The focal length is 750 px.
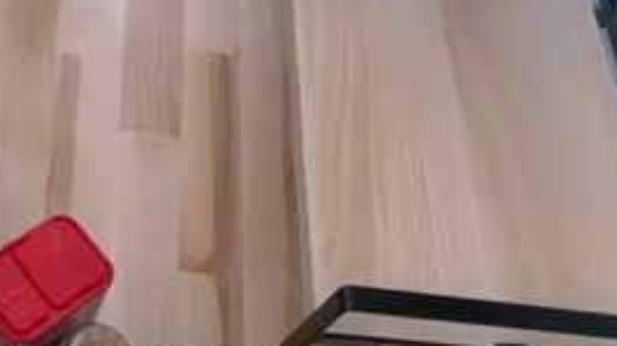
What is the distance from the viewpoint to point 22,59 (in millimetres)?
505

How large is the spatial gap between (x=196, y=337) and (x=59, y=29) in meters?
0.24

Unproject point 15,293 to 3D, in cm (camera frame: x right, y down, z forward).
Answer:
(-14.5, 5.9, 35.1)

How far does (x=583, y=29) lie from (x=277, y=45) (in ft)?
0.69

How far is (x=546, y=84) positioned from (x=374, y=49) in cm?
10.5

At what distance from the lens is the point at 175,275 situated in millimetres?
467

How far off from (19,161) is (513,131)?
294 millimetres

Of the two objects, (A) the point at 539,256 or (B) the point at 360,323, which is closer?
(B) the point at 360,323

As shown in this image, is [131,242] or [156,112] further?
[156,112]

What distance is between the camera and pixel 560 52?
18.87 inches

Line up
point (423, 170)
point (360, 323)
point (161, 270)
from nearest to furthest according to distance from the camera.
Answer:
point (360, 323) → point (423, 170) → point (161, 270)

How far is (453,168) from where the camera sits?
0.40 meters

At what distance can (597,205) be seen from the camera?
1.397ft

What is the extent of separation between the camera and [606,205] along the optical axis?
42.8 centimetres

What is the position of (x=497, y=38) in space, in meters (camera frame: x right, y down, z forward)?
(0.104, -0.075, 0.466)

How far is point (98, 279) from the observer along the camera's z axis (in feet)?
1.22

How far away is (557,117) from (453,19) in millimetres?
79

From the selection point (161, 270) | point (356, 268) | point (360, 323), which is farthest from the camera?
point (161, 270)

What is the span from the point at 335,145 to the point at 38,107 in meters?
0.23

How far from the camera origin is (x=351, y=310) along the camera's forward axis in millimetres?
296

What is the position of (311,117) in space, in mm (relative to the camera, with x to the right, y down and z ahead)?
(0, -27, 382)

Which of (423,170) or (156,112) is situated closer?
(423,170)

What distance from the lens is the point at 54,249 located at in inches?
14.60
